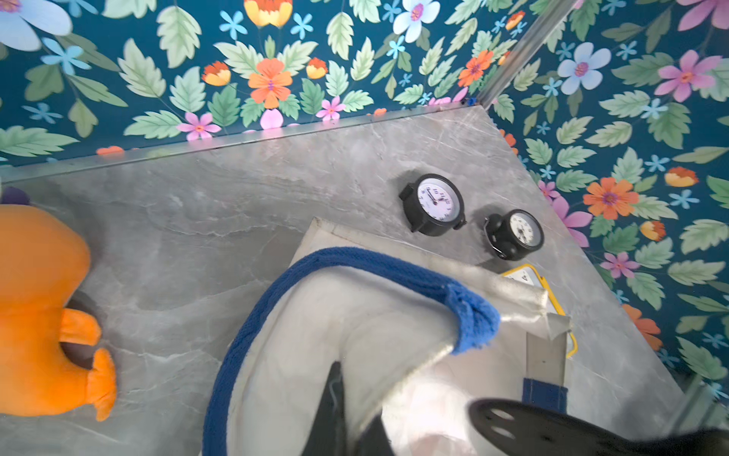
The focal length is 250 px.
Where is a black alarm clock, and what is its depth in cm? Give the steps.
Position in the image: (431, 198)
Edges: (423, 175), (442, 233)
Apparent span = sqrt((442 - 423)^2 + (233 - 175)^2) = 61 px
True span ≈ 10.8 cm
Depth = focal length * true span / apparent span = 250 * 10.8 / 61 = 44.3 cm
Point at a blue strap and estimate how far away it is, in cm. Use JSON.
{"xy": [479, 319], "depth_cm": 9.4}
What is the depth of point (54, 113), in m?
0.325
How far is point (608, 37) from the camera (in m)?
0.484
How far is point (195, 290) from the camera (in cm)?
33.7
